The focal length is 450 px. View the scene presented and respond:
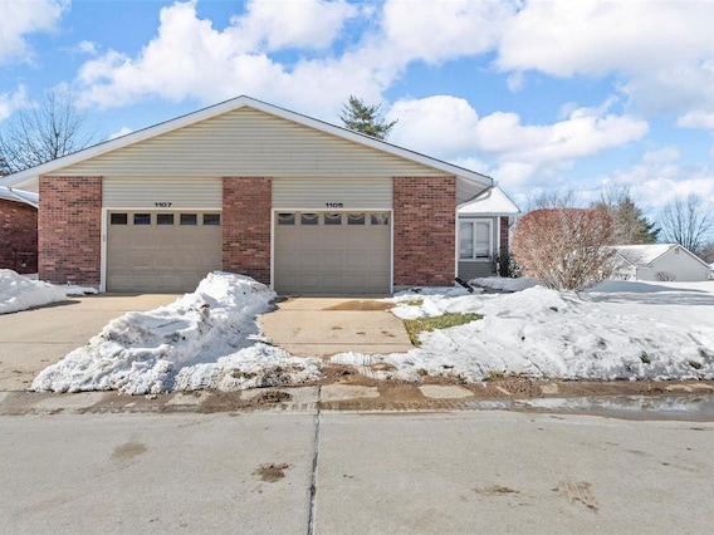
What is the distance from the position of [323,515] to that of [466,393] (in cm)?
266

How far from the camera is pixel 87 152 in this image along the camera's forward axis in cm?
1240

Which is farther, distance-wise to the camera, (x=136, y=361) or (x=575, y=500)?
(x=136, y=361)

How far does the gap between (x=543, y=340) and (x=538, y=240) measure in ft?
17.6

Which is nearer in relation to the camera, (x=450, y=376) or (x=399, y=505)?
(x=399, y=505)

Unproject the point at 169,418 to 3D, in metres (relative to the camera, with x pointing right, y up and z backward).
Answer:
(-1.78, -1.43, -4.29)

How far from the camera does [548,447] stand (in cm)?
366

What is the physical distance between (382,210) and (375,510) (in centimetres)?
1035

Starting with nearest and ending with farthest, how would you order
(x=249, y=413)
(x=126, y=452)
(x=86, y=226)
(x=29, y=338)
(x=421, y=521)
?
(x=421, y=521)
(x=126, y=452)
(x=249, y=413)
(x=29, y=338)
(x=86, y=226)

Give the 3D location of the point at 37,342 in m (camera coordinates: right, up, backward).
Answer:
(-4.83, -1.13, -6.84)

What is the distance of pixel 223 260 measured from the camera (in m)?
12.6

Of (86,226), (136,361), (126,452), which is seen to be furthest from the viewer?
(86,226)

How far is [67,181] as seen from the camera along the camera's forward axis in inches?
497

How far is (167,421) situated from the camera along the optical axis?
4.22 m

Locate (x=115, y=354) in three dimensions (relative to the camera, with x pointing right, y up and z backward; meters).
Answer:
(-2.91, -1.05, -5.46)

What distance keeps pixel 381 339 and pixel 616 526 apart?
468cm

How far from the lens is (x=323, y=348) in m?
6.62

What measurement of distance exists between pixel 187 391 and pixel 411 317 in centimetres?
474

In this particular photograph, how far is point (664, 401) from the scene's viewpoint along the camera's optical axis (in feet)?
16.0

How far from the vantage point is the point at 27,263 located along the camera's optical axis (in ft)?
54.6

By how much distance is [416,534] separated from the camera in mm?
2525

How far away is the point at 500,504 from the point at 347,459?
3.73 ft

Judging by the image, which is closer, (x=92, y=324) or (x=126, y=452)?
(x=126, y=452)
